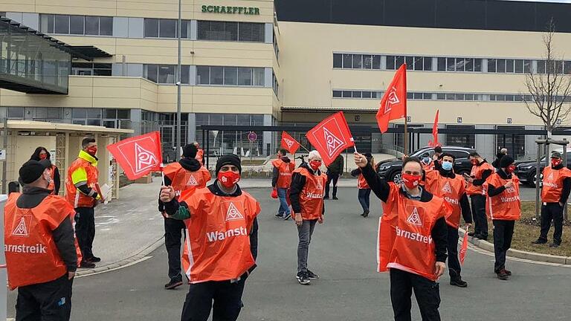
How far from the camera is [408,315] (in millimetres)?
4387

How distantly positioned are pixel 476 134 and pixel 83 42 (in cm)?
2962

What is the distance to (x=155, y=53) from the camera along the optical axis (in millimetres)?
38125

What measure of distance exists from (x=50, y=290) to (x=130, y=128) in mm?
27977

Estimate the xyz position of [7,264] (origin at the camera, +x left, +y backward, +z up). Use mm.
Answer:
(2369, -4156, -891)

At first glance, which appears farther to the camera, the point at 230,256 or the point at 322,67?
the point at 322,67

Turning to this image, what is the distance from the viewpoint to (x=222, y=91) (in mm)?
38531

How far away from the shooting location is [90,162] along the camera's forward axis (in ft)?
25.5

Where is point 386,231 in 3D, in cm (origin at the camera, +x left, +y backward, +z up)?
(-94, -453, -66)

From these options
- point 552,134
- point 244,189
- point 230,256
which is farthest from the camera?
point 552,134

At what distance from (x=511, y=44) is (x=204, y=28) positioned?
30500 millimetres

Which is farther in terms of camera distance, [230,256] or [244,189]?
[244,189]

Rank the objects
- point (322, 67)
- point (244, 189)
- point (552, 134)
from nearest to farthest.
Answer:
point (244, 189)
point (552, 134)
point (322, 67)

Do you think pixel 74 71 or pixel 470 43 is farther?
pixel 470 43

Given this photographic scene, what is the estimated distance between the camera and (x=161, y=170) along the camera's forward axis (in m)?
4.41

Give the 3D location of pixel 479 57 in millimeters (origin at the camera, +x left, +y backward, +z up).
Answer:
(-19182, -48062, 10159)

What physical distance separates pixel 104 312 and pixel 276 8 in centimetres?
4393

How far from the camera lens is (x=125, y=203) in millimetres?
16266

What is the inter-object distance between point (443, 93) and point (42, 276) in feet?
154

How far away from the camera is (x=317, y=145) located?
6.86 meters

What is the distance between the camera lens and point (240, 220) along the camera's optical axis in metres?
4.09

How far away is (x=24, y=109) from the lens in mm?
36500

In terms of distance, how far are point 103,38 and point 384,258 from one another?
3783 cm
